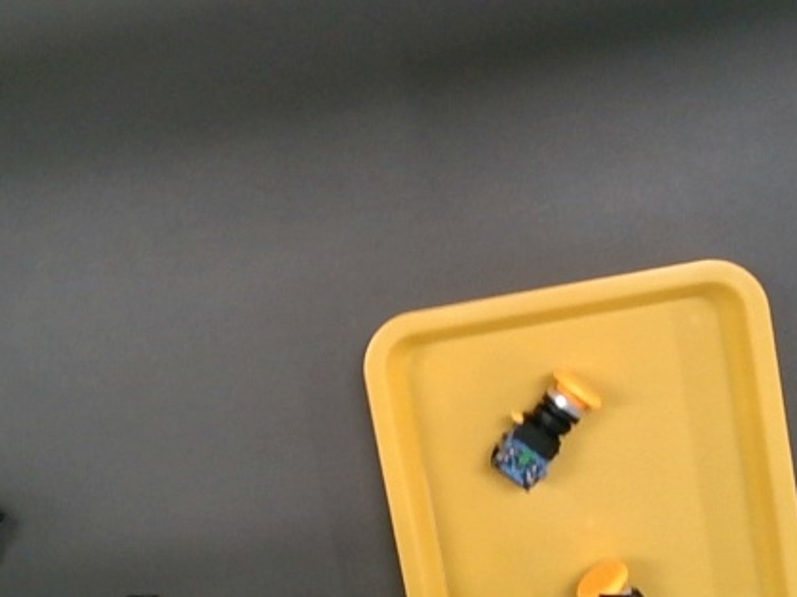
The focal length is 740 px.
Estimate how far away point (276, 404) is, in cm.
53.9
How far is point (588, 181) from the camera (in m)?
0.503
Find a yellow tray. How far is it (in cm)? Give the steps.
Position in the image: (672, 478)
Edges: (401, 557), (793, 492)
Size in the image = √((793 - 401)² + (557 - 492)²) = 397 px
True size ≈ 26.4 cm
Distance = focal length · true size / size in the image = 740 · 26.4 / 397 = 49.2 cm
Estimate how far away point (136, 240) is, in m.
0.540
